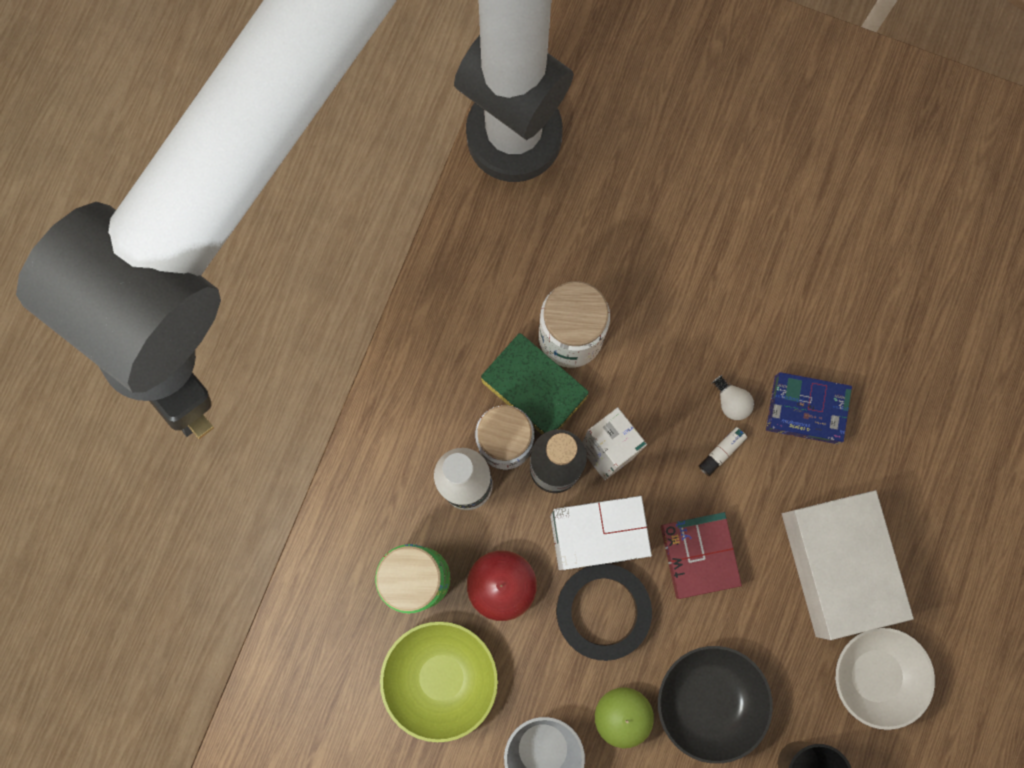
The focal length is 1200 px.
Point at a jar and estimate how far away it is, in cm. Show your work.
Pixel: (573, 324)
Opposite edges: (541, 313), (605, 334)
Span in the image = sqrt((605 - 541)^2 + (334 - 313)^2) = 67 px
Physical span: about 7.3 cm
Depth = focal length * physical span / span in the image = 1200 * 7.3 / 67 = 130.7 cm
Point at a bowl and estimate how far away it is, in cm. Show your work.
Pixel: (885, 678)
Opposite edges: (849, 642), (921, 714)
Span in the image = sqrt((921 - 849)^2 + (714 - 642)^2) = 102 px
Physical span: about 11.0 cm
Depth = focal length * physical span / span in the image = 1200 * 11.0 / 102 = 129.4 cm
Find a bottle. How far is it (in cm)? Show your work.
Pixel: (463, 478)
Opposite edges: (445, 498), (483, 459)
Span in the image = sqrt((483 - 445)^2 + (498 - 459)^2) = 54 px
Physical span: about 5.8 cm
Depth = focal length * physical span / span in the image = 1200 * 5.8 / 54 = 128.9 cm
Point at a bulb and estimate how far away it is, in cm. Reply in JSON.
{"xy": [734, 400], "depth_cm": 140.6}
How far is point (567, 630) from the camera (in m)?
1.38
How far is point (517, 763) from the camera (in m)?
1.35
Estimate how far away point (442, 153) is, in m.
2.24
